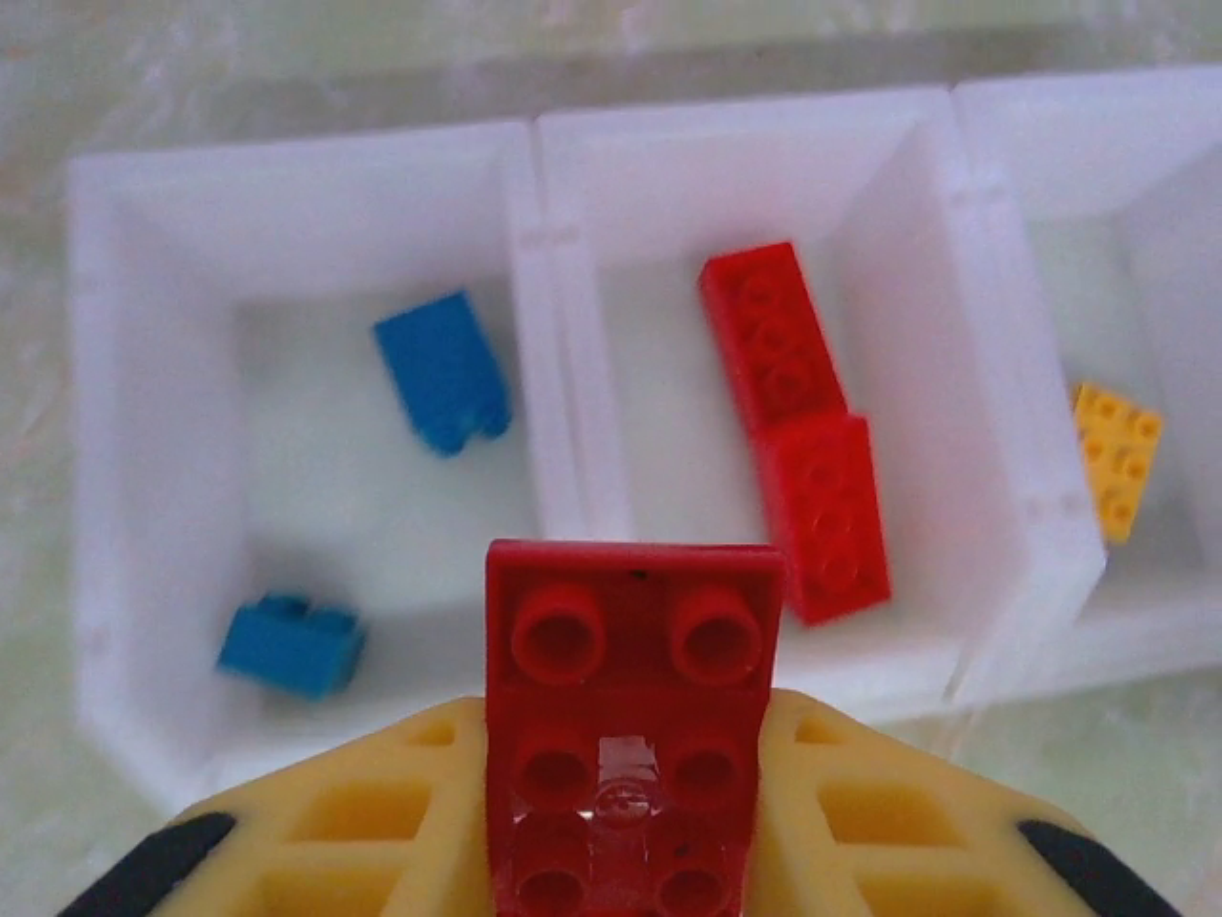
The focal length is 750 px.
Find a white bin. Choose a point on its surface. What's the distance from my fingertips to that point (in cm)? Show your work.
Where the fingertips would meet: pixel (619, 692), depth ≈ 9.5 cm
White bin: pixel (252, 463), depth ≈ 25.6 cm
Forward = object depth - fingertip depth = 25.6 - 9.5 = 16.1 cm
Right of the fingertips ≈ -12.4 cm
Down from the fingertips ≈ -2.8 cm
Total distance = √(forward² + right² + down²) = √(16.1² + (-12.4)² + (-2.8)²) = 20.5 cm
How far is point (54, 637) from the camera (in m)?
0.243
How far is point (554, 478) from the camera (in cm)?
18.7
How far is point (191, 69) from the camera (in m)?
0.284
